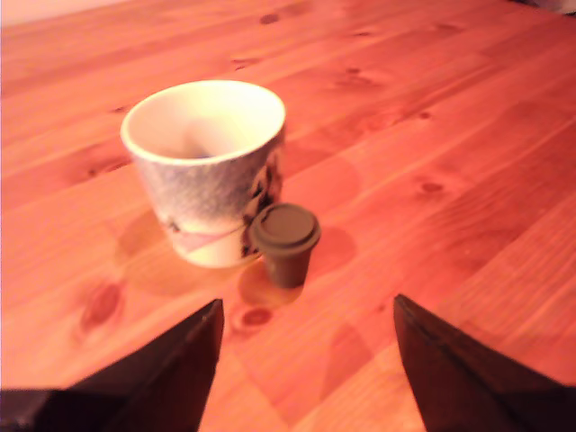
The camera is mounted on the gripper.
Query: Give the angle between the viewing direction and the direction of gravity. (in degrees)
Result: 47
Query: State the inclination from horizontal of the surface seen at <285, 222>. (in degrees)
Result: 2
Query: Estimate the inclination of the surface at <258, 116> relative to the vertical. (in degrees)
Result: 14
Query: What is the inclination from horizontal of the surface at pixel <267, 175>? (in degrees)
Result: 86
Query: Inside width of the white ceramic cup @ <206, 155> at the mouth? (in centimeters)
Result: 7.9
